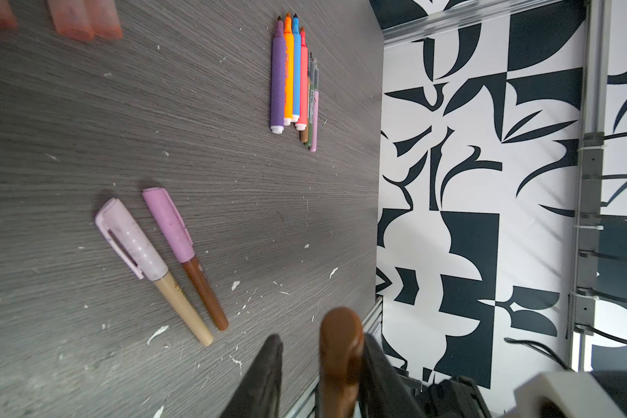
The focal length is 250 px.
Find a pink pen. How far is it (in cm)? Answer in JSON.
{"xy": [116, 223], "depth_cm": 15.1}
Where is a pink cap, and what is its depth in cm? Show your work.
Location: (157, 198)
Edge pixels: (151, 188), (190, 259)
Size in the image = sqrt((190 - 151)^2 + (259 - 188)^2) = 81 px
Actual size ≈ 5.8 cm
Distance from the camera = focal length * actual size / size in the image = 250 * 5.8 / 81 = 17.9 cm
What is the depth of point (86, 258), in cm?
14.9
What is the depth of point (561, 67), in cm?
55.7
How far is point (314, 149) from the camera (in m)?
0.363
